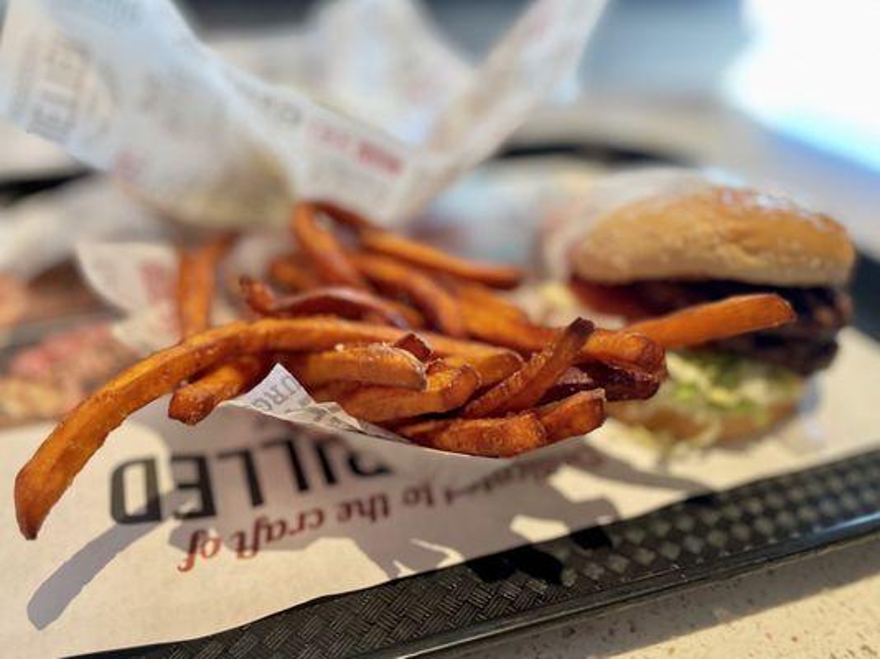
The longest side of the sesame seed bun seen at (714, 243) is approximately 9.7cm.
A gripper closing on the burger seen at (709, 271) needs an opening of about 10.1cm.
